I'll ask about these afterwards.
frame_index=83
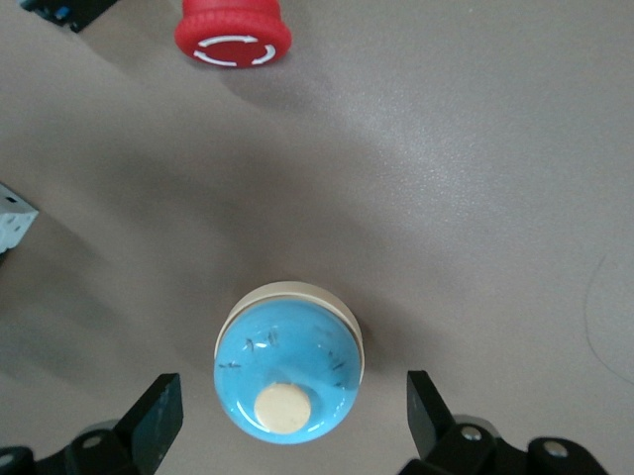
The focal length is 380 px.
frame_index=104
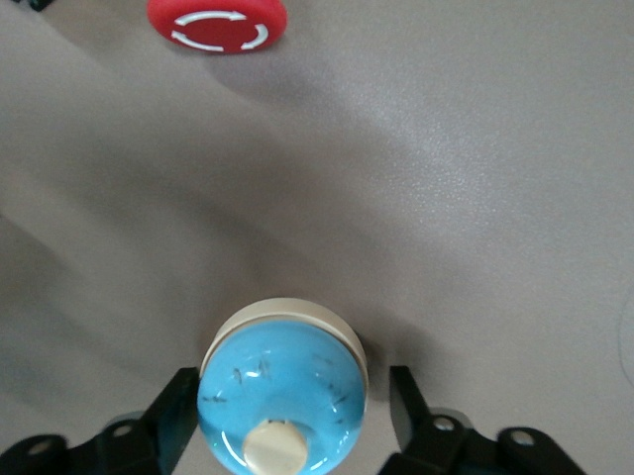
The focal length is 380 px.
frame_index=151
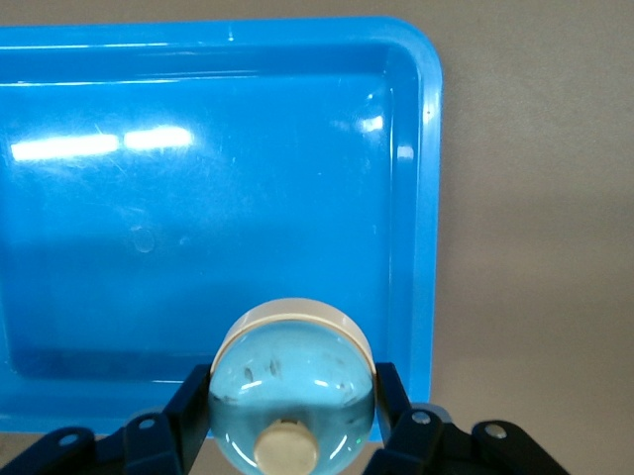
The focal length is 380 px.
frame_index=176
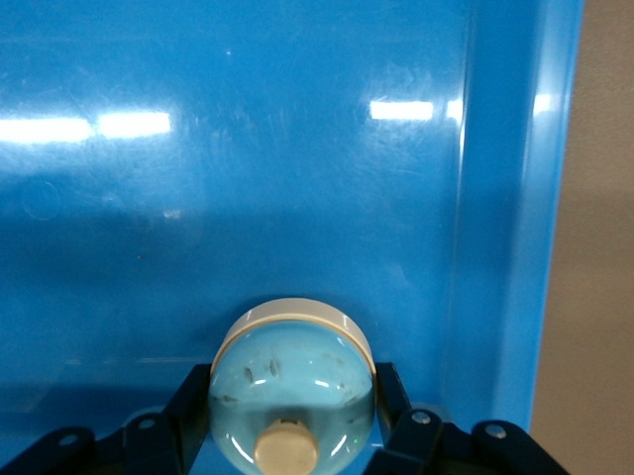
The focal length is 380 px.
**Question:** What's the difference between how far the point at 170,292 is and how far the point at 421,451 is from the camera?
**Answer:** 68 mm

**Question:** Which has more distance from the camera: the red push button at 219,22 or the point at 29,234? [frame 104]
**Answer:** the point at 29,234

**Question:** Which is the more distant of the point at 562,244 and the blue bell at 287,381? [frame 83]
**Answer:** the point at 562,244

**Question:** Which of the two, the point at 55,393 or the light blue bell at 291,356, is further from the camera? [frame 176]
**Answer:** the point at 55,393

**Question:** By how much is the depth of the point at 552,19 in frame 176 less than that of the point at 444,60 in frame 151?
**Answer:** 122 mm

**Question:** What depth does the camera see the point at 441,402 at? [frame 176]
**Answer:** 165 mm

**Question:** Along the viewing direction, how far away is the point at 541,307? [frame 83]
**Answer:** 166 mm

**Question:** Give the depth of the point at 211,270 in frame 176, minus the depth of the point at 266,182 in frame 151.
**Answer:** -95 mm

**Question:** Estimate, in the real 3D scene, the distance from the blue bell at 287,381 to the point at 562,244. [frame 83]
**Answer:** 126 mm

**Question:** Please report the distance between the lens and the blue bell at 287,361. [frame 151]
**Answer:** 120 mm

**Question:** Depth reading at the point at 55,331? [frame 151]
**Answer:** 282 mm

